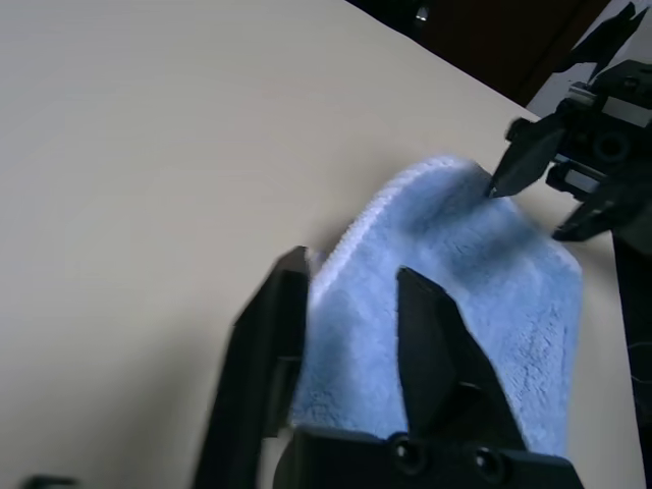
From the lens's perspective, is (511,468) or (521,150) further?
(521,150)

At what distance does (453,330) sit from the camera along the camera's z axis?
9.3cm

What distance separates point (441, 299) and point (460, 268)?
0.489ft

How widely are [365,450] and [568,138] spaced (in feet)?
0.71

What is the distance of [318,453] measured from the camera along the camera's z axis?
53mm

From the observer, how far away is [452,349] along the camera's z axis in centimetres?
8.6

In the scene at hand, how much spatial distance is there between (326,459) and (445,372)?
0.128ft

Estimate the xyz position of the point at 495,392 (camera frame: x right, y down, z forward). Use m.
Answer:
(0.034, 0.029, 0.079)

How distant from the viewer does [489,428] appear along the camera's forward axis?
7.5 centimetres

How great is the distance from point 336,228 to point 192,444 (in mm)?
151

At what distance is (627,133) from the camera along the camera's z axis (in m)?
0.20

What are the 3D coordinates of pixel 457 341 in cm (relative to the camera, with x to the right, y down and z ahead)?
(2.9, 2.1, 9.0)

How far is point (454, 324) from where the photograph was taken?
9.5cm

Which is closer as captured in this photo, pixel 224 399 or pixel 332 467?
pixel 332 467

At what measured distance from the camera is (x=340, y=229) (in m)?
0.27

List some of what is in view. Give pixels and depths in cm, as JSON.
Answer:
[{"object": "towel", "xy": [490, 255], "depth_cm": 24.4}]

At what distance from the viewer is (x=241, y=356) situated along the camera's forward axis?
0.275 feet
